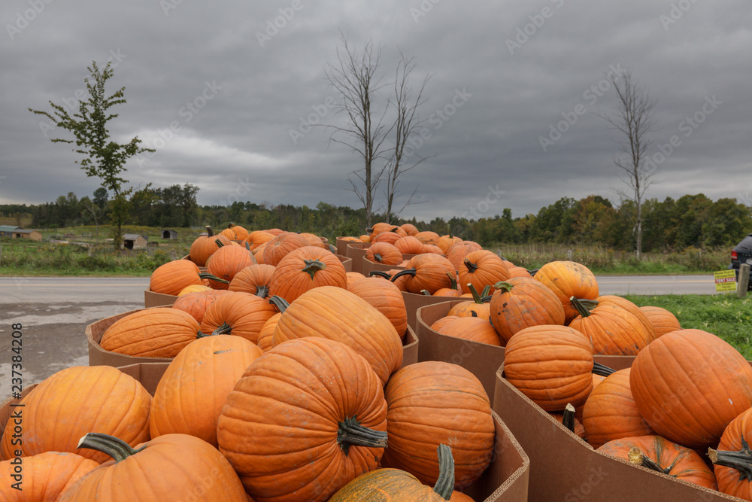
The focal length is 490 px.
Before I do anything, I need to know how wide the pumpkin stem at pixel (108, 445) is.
3 cm
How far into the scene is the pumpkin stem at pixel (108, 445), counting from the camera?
91 cm
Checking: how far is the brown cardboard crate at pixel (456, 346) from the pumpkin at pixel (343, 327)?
52 cm
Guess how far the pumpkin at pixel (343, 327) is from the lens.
131 cm
